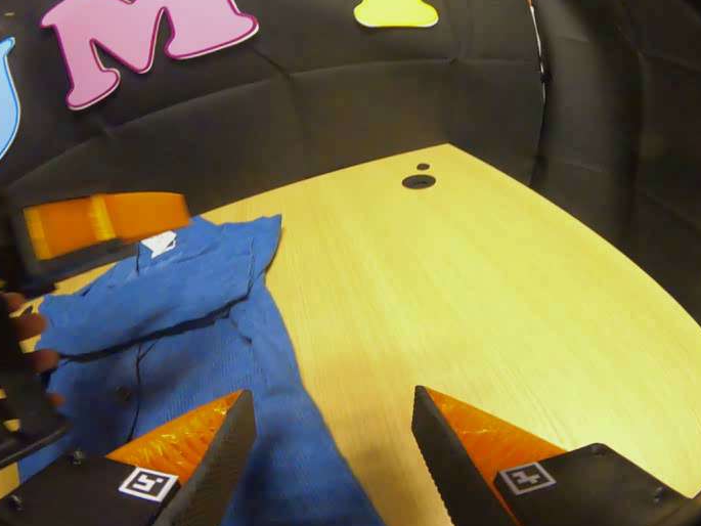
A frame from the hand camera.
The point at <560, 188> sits 0.75 meters from the camera.
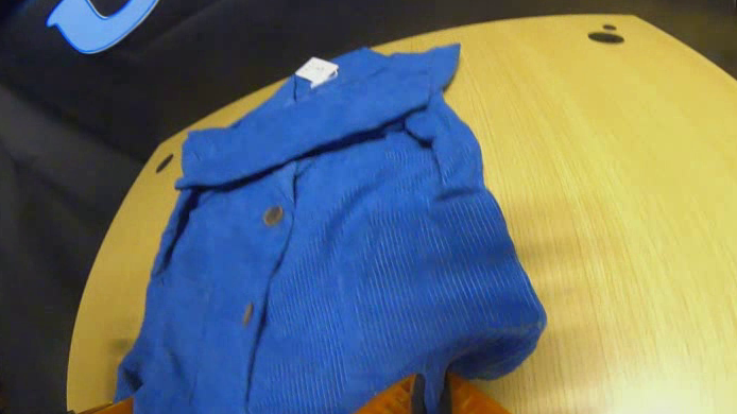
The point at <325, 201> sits 0.29 meters from the camera.
